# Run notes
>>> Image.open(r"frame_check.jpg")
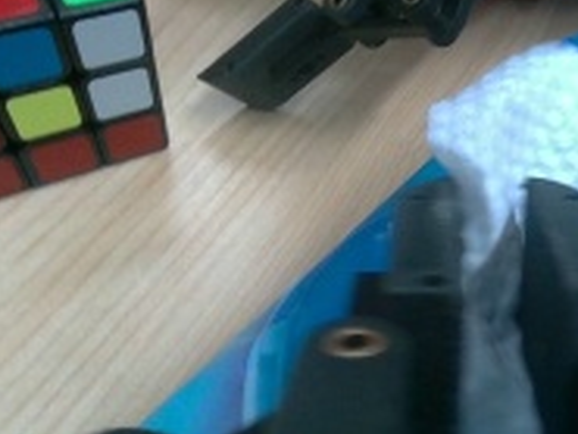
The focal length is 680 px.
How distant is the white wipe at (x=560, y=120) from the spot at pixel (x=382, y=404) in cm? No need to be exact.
7
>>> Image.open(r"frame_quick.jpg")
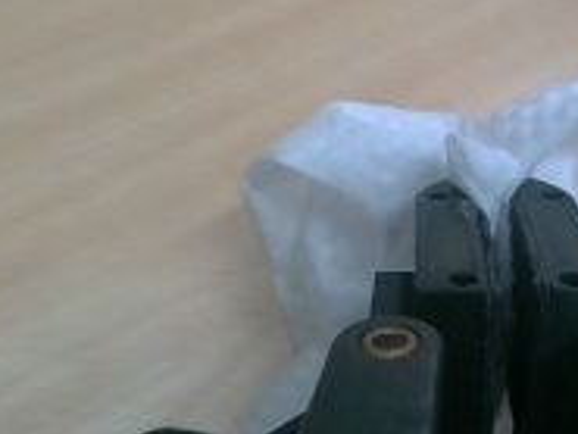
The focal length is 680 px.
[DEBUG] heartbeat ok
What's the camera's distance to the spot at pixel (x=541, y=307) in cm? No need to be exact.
7
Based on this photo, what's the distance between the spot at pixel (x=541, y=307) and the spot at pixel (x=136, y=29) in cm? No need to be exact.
13
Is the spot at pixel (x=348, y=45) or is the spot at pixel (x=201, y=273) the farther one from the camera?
spot at pixel (x=348, y=45)
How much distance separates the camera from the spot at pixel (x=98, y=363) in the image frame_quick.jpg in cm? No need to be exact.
13
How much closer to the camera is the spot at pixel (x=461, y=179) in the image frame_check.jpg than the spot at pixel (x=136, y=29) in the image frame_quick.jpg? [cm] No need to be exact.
6
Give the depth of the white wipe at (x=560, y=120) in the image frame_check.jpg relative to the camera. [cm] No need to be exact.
11
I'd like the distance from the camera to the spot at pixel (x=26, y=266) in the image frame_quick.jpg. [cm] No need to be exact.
14
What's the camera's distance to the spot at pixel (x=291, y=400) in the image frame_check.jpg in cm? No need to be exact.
6
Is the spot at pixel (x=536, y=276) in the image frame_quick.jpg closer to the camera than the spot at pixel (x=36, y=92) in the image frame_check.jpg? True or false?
true
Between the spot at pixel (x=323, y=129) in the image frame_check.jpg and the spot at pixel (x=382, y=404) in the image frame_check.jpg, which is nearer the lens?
spot at pixel (x=382, y=404) in the image frame_check.jpg
